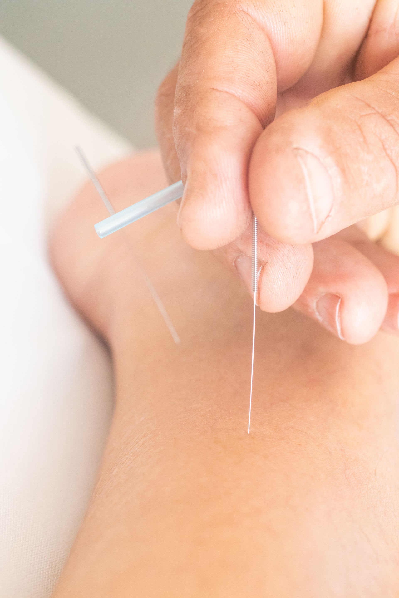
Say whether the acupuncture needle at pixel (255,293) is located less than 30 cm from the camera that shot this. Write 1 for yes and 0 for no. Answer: 1
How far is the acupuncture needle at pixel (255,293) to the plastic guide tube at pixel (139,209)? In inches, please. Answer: About 1.2 in.
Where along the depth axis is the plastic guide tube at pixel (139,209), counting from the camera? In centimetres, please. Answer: About 12.6 cm.
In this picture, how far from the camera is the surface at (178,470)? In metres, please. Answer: About 0.125 m.
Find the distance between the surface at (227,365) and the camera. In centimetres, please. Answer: About 16.3 cm.
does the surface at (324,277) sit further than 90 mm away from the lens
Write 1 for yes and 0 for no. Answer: 1
